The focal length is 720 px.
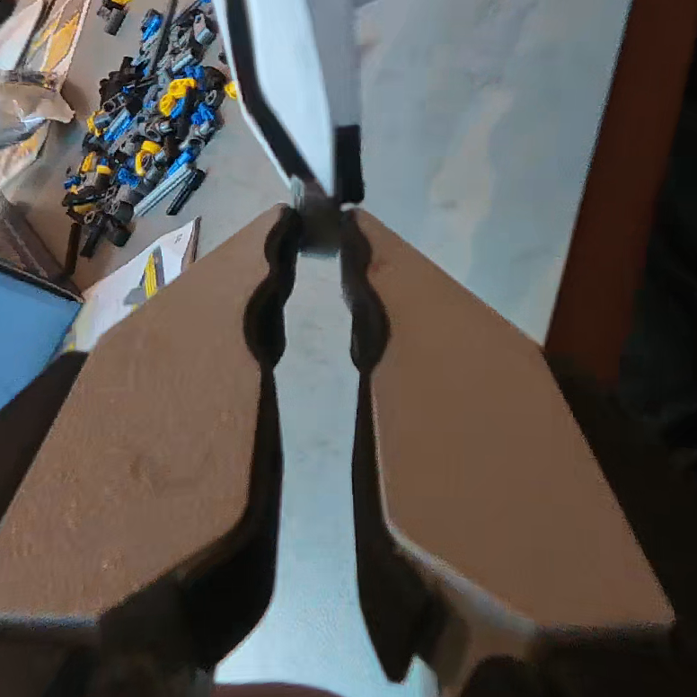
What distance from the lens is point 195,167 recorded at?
0.938 ft

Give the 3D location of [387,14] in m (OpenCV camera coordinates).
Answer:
(0.012, -0.112, 0.231)

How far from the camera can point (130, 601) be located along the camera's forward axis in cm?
6.7

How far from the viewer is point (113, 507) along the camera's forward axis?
7.5cm

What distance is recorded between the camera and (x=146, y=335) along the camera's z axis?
0.319ft

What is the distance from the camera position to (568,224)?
0.514ft

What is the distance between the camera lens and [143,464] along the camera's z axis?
0.08 m

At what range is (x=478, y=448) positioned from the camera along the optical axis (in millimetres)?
83

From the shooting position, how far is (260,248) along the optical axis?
0.378 feet

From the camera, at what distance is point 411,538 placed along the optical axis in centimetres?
7.3
